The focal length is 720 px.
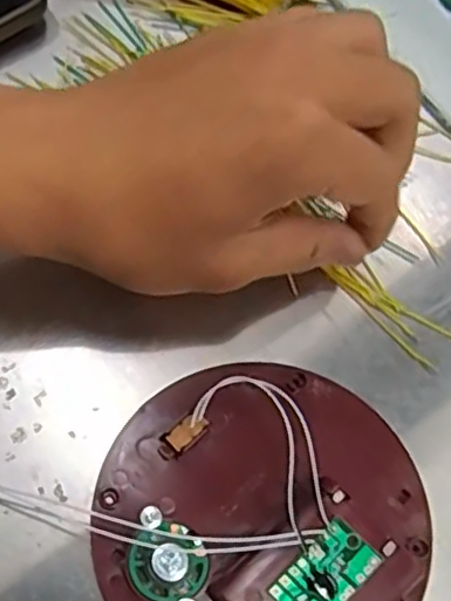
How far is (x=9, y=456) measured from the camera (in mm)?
258

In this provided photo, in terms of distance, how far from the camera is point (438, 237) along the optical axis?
32.0cm

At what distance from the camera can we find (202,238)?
0.750ft

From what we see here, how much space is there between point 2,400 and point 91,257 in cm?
8.0

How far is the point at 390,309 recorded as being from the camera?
304 millimetres

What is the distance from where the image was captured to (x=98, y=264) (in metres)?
0.23

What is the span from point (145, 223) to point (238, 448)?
98 mm

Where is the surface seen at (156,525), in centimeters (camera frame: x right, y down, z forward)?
(-2.4, 8.0, 24.6)

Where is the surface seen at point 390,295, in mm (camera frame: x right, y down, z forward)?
(64, 0, 306)

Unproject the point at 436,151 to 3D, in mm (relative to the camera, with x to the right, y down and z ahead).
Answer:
(86, -60, 333)

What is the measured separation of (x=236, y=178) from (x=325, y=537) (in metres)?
0.12

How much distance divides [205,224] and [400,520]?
0.13 m

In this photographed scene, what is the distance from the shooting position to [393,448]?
282 mm

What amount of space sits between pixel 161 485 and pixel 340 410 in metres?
0.07

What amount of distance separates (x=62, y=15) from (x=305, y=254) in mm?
161

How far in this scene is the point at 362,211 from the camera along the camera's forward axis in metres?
0.25

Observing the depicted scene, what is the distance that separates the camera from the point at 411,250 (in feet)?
1.03

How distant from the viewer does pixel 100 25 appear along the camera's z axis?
33.8 cm
